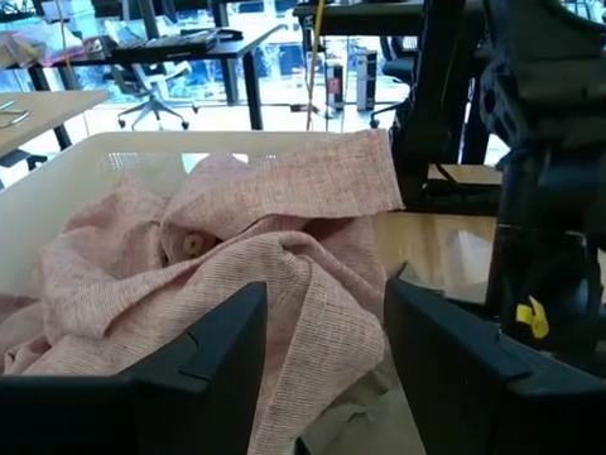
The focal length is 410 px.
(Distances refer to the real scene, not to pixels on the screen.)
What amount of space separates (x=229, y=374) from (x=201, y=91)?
388.1 centimetres

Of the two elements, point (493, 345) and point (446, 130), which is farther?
point (446, 130)

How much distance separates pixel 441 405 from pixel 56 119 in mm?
1331

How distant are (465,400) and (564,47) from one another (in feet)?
1.029

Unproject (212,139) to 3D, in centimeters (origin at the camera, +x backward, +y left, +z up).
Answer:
(-44.1, 9.9, 9.5)

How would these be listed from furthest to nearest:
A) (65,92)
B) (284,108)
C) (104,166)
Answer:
(284,108) → (65,92) → (104,166)

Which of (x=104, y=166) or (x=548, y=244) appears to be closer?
(x=548, y=244)

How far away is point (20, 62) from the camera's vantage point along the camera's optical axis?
1.940m

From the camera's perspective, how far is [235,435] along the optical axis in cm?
7.3

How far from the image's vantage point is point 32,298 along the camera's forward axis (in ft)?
1.194

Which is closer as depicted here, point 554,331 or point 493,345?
point 493,345

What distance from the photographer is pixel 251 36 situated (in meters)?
2.236

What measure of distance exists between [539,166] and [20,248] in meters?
0.427

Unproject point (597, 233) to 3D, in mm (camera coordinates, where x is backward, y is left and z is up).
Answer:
(-235, -164, -3)

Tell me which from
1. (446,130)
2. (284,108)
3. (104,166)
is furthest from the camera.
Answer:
(284,108)

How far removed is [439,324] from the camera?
0.077m

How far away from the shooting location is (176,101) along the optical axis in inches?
141.68

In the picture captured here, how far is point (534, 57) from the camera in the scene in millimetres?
294

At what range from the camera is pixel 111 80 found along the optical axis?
327.6cm

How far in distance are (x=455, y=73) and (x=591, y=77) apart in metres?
0.286

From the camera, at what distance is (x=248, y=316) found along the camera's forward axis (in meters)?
0.081

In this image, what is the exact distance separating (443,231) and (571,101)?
40.9 cm

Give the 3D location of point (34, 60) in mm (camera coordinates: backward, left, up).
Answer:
(-1941, 1329, 829)
